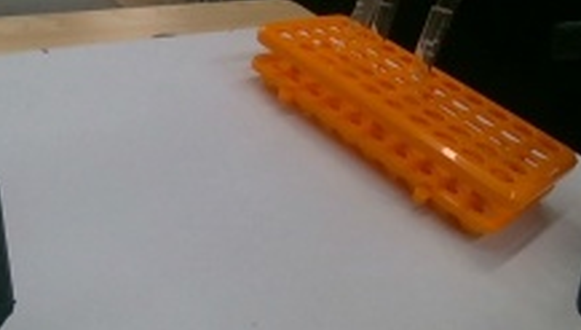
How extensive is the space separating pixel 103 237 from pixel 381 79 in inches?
10.18

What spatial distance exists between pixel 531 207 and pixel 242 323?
28.8cm

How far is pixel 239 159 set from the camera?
0.403 m

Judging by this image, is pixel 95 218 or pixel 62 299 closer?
pixel 62 299

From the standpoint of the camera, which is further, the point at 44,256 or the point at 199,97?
the point at 199,97

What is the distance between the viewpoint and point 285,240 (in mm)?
347

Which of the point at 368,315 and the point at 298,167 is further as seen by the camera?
the point at 298,167

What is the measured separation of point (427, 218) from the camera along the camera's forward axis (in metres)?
0.415

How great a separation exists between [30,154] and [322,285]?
189 mm

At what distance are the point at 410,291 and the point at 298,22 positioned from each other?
268 mm

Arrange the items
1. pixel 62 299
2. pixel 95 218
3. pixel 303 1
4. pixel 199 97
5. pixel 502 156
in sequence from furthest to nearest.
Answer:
pixel 303 1
pixel 199 97
pixel 502 156
pixel 95 218
pixel 62 299

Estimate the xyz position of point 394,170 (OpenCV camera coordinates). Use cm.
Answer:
(7.3, 0.4, 42.8)

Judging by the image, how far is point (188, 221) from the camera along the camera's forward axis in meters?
0.334

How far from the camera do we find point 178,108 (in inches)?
17.01

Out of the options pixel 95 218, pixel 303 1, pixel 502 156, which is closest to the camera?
pixel 95 218

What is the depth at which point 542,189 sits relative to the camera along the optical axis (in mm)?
408

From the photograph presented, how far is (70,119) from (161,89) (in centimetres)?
8.7

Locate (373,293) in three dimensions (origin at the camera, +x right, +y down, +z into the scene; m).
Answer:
(0.046, 0.073, 0.334)

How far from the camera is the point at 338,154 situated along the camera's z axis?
17.66 inches

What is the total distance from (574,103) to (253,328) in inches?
36.22

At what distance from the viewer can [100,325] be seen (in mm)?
256

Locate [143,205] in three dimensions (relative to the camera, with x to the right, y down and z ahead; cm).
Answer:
(-8.7, 2.4, 33.3)

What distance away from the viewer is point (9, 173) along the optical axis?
0.317 meters
